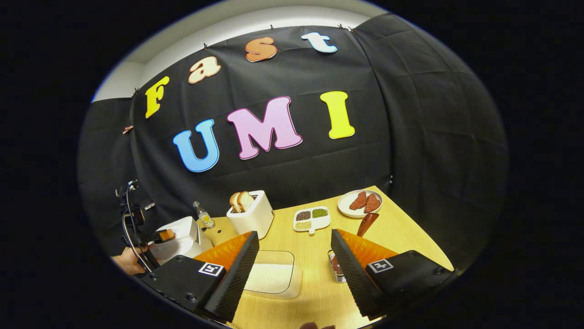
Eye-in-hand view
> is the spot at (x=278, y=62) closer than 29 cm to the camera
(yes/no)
No.
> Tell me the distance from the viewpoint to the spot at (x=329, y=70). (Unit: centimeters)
65.7 cm.
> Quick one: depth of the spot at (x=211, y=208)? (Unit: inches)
33.7 in.
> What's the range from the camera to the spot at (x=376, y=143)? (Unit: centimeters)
79.4 cm.
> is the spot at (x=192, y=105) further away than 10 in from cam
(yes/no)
Yes.
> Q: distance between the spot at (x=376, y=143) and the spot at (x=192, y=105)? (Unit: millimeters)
1181 mm.
